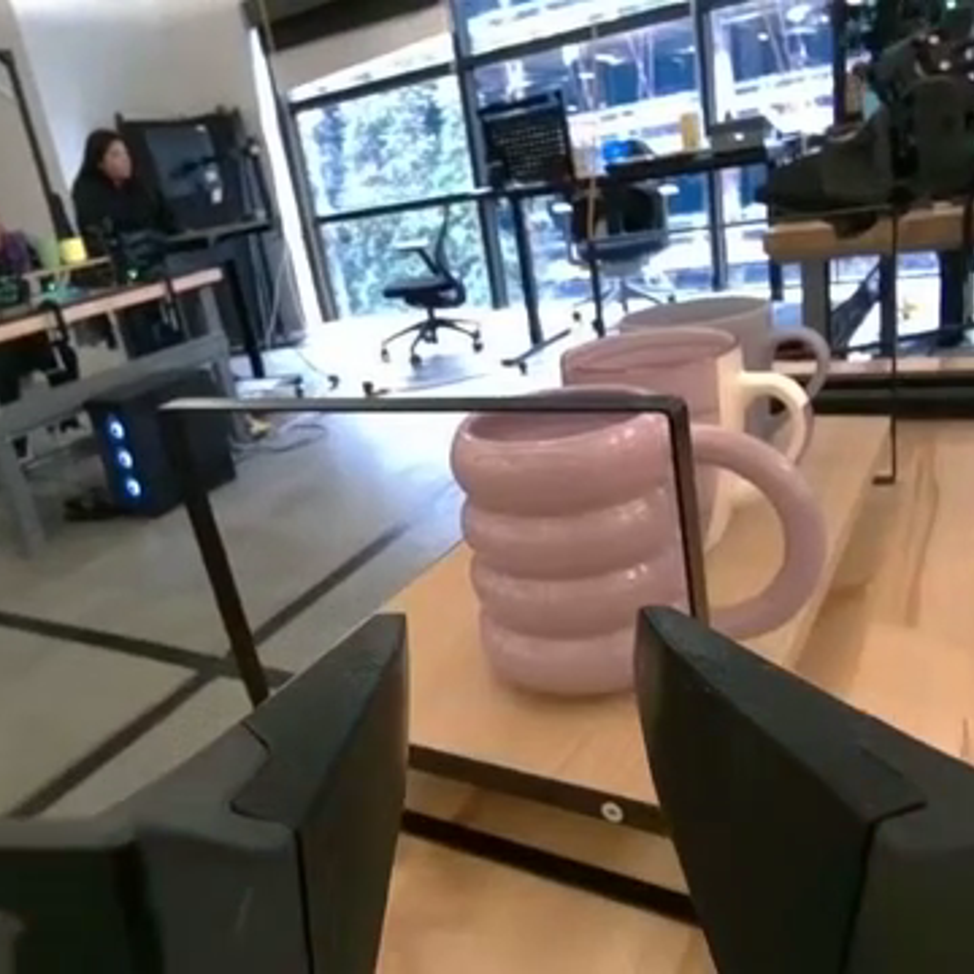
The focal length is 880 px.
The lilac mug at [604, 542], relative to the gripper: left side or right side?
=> right
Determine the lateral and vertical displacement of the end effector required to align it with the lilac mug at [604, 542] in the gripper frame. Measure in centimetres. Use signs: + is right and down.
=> 4.8, 6.5
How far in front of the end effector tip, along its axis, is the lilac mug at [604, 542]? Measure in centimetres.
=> 18.7
